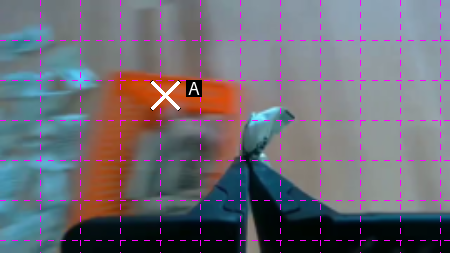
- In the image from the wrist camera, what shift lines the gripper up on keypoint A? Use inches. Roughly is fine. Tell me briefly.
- Slide 3 inches to the left and 0 inches up.
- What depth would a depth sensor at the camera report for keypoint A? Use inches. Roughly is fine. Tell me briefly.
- Estimated at 8 inches.
